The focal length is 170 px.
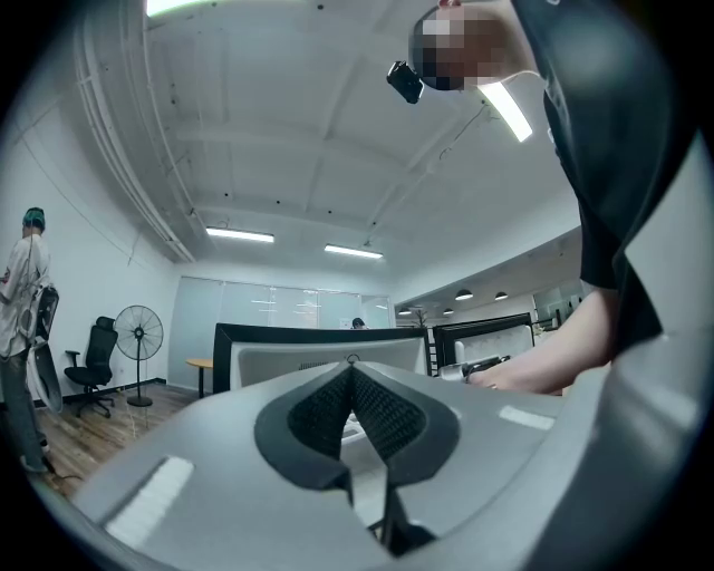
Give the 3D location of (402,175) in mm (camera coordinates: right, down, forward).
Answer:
(853, -2006, 2731)

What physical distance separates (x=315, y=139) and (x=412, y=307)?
16.782 feet

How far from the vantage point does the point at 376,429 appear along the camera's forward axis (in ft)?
0.263

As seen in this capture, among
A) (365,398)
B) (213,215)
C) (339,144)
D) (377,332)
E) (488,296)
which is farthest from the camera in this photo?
(488,296)

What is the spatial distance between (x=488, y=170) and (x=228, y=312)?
19.920ft

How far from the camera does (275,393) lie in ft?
0.218

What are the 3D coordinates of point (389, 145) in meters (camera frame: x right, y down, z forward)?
(0.537, -2.198, 2.191)

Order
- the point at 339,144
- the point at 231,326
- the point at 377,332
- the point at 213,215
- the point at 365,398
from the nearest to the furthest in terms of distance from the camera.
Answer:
the point at 365,398
the point at 231,326
the point at 377,332
the point at 339,144
the point at 213,215

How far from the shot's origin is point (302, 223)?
3.712 m

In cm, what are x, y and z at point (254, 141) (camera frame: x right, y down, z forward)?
(-155.1, -220.5, 188.2)

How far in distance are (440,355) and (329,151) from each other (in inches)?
119.92

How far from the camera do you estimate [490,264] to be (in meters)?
2.785

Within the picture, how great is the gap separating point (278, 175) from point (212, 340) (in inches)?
142.65

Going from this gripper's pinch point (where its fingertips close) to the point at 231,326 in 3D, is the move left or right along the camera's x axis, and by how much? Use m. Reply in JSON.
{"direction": "left", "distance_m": 0.170}

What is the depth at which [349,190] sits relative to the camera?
9.979 feet

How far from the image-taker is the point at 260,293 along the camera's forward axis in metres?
3.760

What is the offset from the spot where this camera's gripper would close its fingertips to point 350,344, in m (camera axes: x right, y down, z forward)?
(-0.017, 0.051, 0.172)

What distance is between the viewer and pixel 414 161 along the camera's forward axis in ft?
7.970

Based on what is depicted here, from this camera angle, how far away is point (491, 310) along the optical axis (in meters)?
4.464

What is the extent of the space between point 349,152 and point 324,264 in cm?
306.7

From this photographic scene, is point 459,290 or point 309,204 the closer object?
point 309,204

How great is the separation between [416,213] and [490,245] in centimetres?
175.8

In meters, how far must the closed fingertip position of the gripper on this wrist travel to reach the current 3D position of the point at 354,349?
0.192

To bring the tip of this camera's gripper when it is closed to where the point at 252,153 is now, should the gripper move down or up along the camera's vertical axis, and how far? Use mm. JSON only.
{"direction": "up", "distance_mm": 2185}

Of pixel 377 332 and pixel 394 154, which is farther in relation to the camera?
pixel 394 154

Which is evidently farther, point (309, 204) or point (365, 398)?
point (309, 204)

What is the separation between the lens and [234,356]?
18.3 cm
